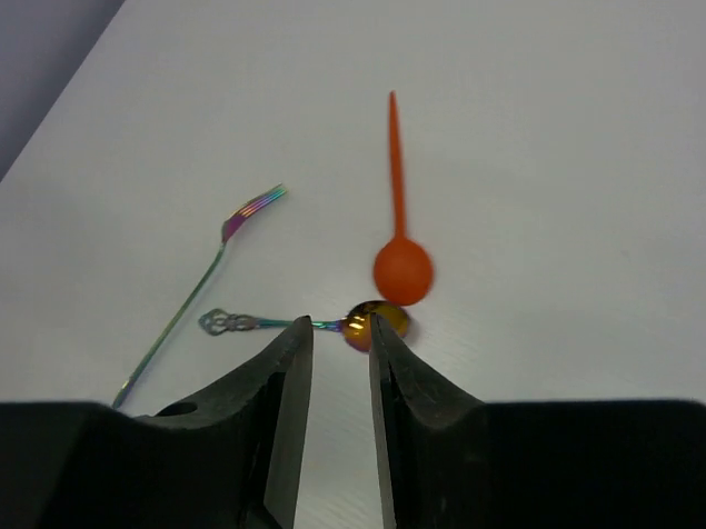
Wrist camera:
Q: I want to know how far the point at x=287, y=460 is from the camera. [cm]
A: It's roughly 9.8cm from the lens.
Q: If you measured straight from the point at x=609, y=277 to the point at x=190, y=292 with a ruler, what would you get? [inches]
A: Best guess: 11.8in.
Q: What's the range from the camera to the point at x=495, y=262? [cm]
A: Approximately 29.2cm.
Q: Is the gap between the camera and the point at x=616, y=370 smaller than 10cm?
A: no
